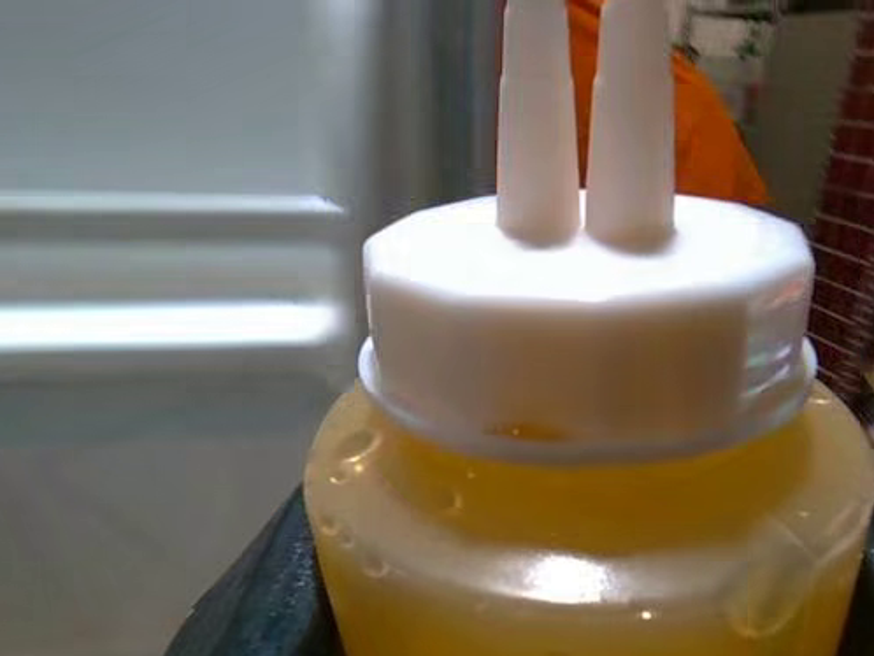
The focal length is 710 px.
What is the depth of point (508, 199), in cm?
6.2
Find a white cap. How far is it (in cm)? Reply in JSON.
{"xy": [490, 367], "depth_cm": 5.6}
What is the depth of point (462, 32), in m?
0.261
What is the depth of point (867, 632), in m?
0.062
